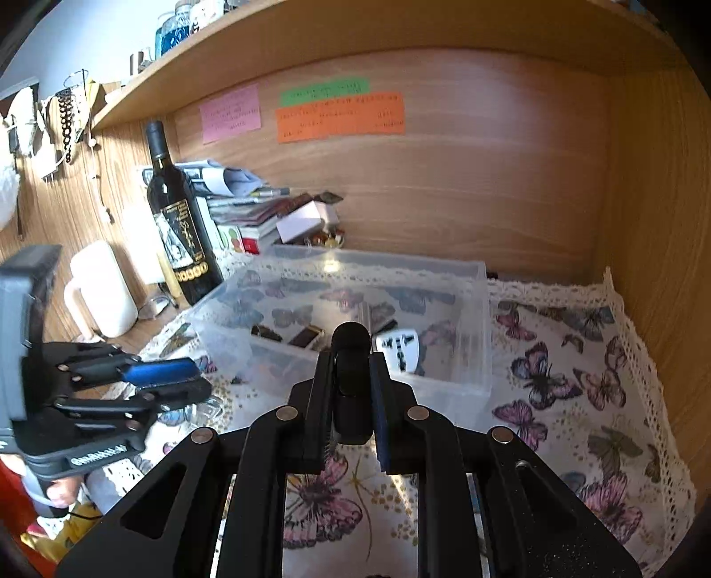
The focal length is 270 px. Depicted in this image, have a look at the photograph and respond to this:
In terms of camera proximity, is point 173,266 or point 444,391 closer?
point 444,391

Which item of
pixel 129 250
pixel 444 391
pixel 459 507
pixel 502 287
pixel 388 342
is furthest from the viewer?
pixel 129 250

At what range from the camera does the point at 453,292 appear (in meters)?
0.338

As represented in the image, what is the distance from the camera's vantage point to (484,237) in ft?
1.208

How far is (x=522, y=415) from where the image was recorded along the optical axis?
0.595 ft

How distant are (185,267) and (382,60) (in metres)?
0.405

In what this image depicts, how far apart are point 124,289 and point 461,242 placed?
54.6 cm

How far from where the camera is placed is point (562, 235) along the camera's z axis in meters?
0.313

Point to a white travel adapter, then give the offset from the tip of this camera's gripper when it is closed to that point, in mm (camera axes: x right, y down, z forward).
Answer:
(398, 347), offset (40, 6, 90)

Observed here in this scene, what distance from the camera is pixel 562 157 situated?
25.6 cm

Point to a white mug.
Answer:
[102, 294]

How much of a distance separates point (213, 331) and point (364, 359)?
0.151 meters

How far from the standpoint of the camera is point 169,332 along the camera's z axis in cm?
32.6

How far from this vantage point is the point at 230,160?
43.7 centimetres

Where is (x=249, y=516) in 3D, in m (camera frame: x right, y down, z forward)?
(-0.021, 0.047, 0.041)

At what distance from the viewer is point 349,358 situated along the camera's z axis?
0.118 m

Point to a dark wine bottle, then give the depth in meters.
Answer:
(180, 231), 0.321 meters

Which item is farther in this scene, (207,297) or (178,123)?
(178,123)

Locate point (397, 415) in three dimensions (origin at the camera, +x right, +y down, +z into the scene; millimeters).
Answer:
(15, 37, 78)

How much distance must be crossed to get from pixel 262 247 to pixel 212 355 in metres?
0.196
